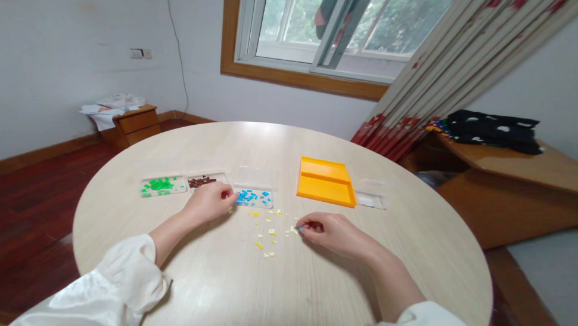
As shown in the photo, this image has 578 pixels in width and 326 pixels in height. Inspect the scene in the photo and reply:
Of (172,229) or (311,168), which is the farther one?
(311,168)

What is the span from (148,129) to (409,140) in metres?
2.160

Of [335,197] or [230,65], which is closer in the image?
[335,197]

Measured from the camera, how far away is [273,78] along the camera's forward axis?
174.9cm

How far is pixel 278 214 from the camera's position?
1.248 ft

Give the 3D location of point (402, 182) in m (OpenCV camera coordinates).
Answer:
(0.293, 0.078, 0.621)

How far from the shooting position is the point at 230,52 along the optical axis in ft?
5.597

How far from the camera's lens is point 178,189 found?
0.364 m

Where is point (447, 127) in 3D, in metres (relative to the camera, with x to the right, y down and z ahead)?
(0.876, -0.260, 1.444)

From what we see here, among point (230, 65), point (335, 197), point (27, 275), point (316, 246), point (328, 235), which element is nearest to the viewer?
point (328, 235)

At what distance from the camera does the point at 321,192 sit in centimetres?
47.7

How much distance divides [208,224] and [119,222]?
0.159 metres

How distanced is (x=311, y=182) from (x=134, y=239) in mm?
397

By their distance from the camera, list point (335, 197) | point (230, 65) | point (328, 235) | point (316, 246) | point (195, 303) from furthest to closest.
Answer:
point (230, 65) > point (335, 197) > point (316, 246) > point (328, 235) > point (195, 303)

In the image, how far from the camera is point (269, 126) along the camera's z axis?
820 millimetres

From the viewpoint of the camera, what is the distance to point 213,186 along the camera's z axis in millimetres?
294

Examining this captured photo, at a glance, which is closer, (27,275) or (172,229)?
(172,229)

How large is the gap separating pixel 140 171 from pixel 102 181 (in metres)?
0.080

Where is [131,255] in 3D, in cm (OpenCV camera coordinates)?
(-17.7, 14.2, 16.9)

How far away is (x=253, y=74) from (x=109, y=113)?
4.174 feet

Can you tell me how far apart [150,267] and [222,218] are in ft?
0.532

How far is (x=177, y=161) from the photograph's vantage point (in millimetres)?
438

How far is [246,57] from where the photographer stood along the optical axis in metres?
1.700
